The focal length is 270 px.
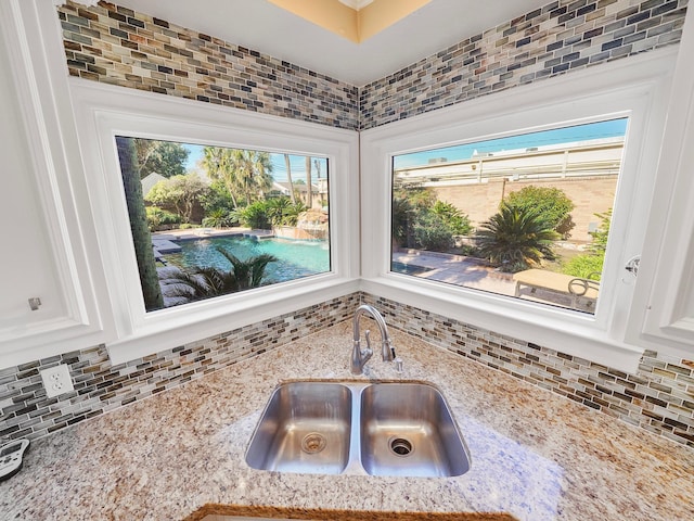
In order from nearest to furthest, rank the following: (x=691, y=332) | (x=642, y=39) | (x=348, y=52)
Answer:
(x=691, y=332), (x=642, y=39), (x=348, y=52)

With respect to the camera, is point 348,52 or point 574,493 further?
point 348,52

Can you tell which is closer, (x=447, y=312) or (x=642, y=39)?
(x=642, y=39)

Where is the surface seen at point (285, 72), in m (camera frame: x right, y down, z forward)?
(-0.30, -0.91, 1.31)

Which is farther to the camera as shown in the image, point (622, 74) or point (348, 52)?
point (348, 52)

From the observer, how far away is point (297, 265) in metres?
1.62

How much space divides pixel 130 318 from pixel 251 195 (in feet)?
2.41

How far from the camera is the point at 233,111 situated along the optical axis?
1.17 metres

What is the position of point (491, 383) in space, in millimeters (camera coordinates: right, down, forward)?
(620, 527, 1156)

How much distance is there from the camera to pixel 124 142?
1.02 meters

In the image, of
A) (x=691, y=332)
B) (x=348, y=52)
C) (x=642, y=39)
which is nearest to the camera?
(x=691, y=332)

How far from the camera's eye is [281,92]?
51.4 inches

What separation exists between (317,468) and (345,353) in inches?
19.4

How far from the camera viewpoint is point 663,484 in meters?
0.74

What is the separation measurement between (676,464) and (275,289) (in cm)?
161

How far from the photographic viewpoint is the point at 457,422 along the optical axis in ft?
3.18

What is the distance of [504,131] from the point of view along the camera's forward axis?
1144mm

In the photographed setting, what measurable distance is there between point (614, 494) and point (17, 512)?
155 centimetres

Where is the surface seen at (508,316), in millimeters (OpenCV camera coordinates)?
(694, 241, 1162)

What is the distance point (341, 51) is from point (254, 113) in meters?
0.48

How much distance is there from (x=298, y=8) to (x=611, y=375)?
1.71 m

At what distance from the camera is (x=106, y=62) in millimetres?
894

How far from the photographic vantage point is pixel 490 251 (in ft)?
4.36
